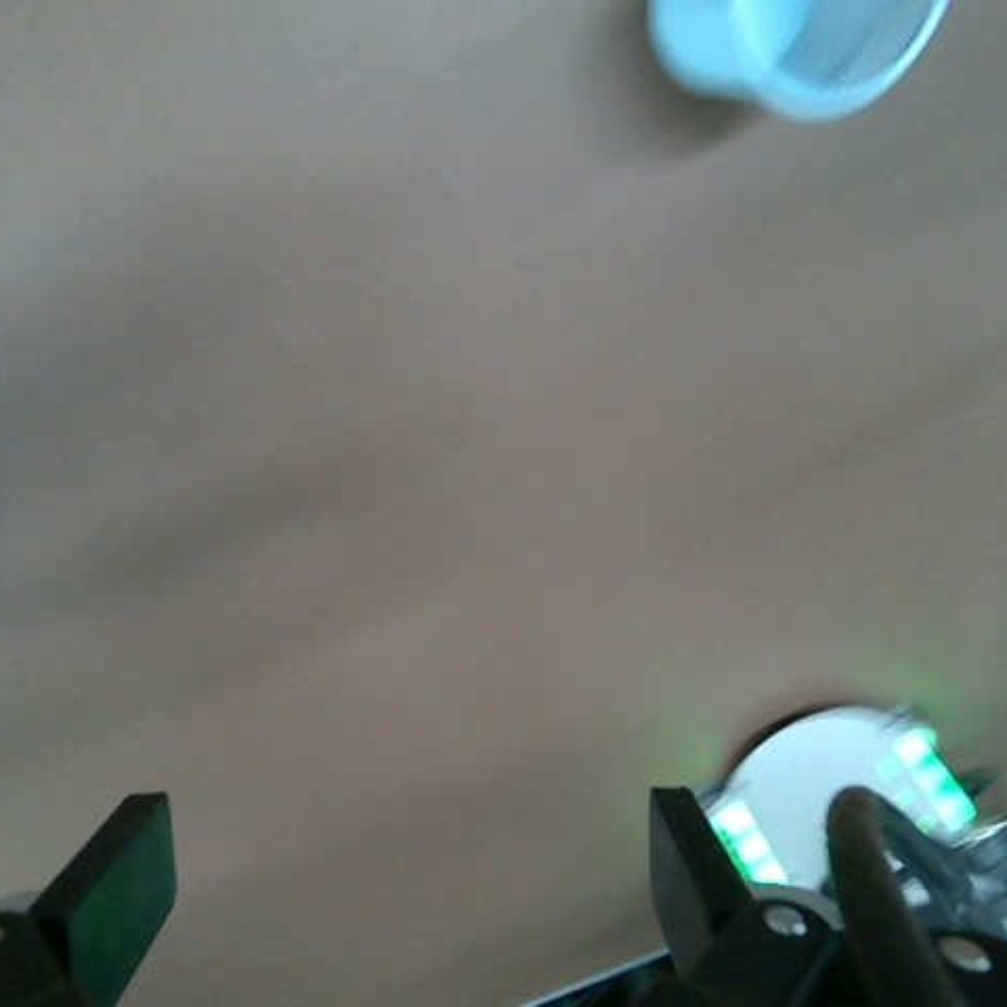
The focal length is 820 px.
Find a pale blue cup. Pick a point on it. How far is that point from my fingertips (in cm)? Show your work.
Where the fingertips would meet: pixel (410, 802), depth: about 16.4 cm
Pale blue cup: pixel (802, 57), depth: about 37.9 cm
Forward = object depth - fingertip depth = 37.9 - 16.4 = 21.5 cm
Right of the fingertips: about 17.0 cm
Down from the fingertips: about -27.1 cm
Total distance = sqrt(forward^2 + right^2 + down^2) = sqrt(21.5^2 + 17.0^2 + (-27.1)^2) = 38.5 cm
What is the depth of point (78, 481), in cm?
45.8
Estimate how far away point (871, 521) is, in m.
0.55
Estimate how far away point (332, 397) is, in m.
0.46
